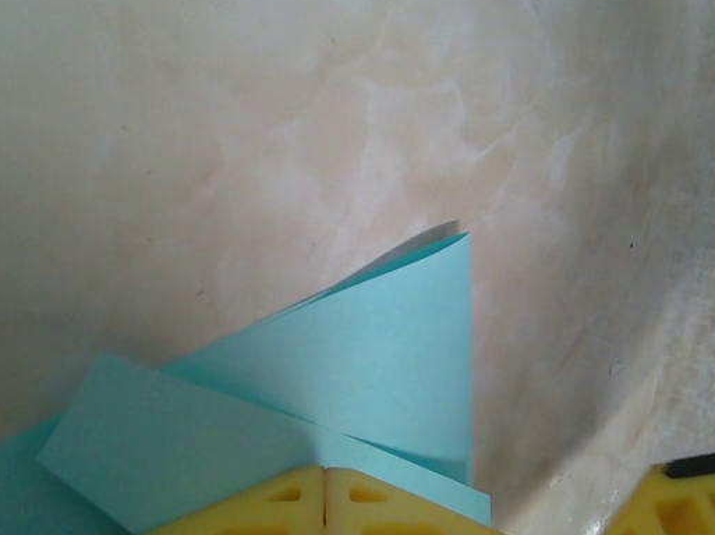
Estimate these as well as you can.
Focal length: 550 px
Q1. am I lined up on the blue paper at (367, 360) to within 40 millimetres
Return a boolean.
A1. True

